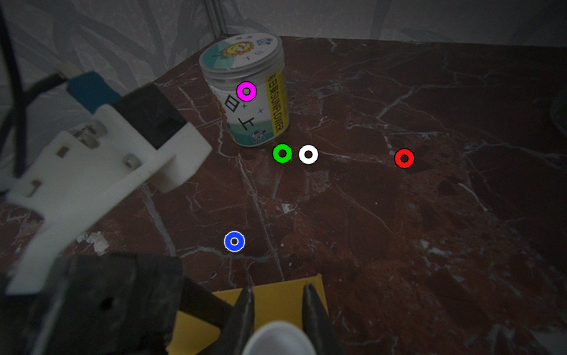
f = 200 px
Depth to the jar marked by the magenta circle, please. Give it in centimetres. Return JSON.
{"answer_cm": 18.8}
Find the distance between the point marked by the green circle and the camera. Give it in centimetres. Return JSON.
{"answer_cm": 22.4}
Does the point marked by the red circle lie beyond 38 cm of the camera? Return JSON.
{"answer": false}
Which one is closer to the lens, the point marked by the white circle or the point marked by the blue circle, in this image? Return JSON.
{"answer": "point marked by the blue circle"}
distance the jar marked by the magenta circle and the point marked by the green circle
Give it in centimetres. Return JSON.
{"answer_cm": 7.1}
